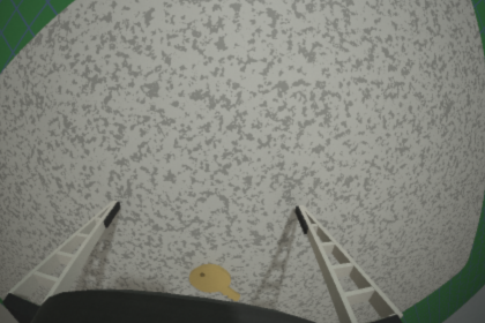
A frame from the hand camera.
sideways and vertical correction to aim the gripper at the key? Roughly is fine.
right 0 centimetres and down 6 centimetres
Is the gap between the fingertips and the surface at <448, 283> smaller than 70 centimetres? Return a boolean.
true
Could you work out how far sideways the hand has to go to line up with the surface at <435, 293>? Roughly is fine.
right 28 centimetres
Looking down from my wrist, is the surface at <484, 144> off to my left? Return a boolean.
false
